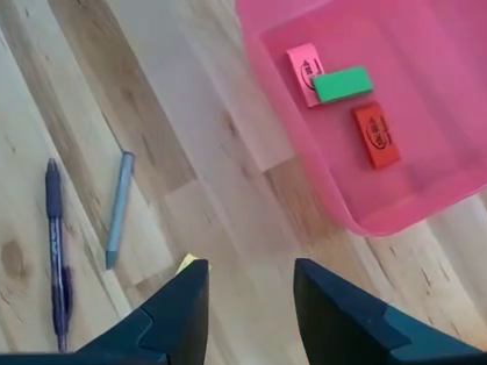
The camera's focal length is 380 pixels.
To grasp the red eraser at column 384, row 156, the gripper must open about 21 mm.
The length of the red eraser at column 384, row 156 is about 48 mm.
By my estimate, the red eraser at column 384, row 156 is 278 mm from the camera.
